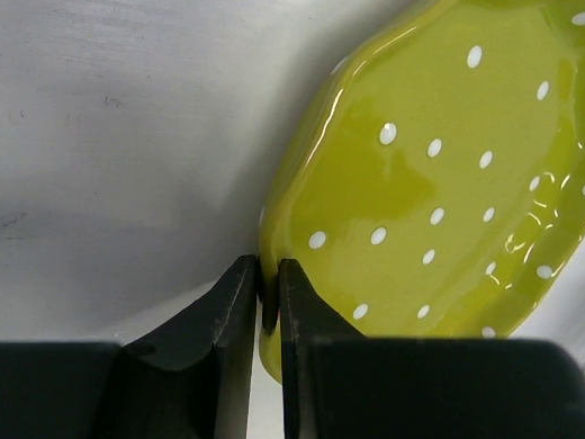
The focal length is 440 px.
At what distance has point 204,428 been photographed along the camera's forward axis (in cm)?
6.1

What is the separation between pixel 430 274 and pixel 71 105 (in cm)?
16.2

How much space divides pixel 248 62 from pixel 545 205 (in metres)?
0.181

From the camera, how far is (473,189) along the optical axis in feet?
0.622

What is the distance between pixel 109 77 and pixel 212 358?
0.073 m

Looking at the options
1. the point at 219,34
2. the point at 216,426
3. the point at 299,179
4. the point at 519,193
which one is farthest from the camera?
the point at 519,193

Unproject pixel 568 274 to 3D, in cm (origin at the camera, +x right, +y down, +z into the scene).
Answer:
(19.2, 3.8, 30.6)

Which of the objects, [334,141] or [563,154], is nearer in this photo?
[334,141]

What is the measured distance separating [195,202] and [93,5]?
5.7 centimetres

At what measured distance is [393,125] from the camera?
0.487 ft

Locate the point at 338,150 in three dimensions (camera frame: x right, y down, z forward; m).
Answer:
(0.015, -0.022, 0.141)

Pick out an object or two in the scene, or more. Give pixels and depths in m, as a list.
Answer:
- yellow-green plate (459, 164): 0.177 m

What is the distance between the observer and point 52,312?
122mm

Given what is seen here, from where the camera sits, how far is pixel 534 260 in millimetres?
236

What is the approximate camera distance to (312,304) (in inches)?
3.93

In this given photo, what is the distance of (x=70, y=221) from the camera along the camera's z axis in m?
0.113

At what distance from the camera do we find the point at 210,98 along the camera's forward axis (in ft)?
0.388

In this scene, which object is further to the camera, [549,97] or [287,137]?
[549,97]
